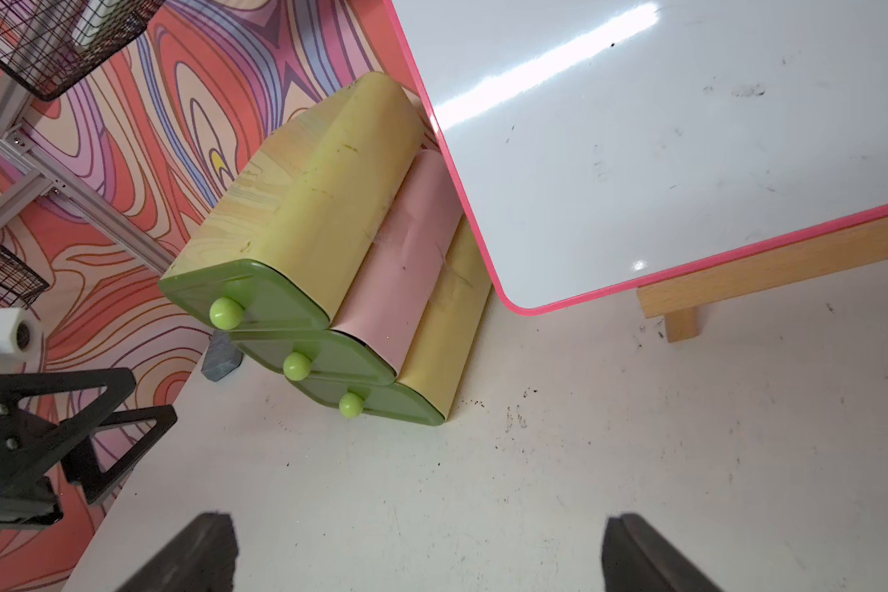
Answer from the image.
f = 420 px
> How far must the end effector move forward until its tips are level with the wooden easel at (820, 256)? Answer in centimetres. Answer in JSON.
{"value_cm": 16.9}
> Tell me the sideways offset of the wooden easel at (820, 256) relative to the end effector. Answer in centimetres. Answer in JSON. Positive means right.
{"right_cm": 22.9}
